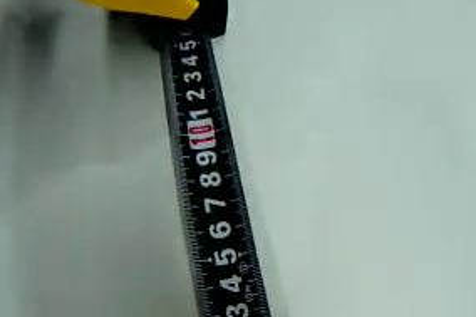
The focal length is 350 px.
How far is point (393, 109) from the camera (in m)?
0.152
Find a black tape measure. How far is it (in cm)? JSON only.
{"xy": [228, 284], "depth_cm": 11.9}
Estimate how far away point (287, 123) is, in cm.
15.2
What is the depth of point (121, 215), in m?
0.143
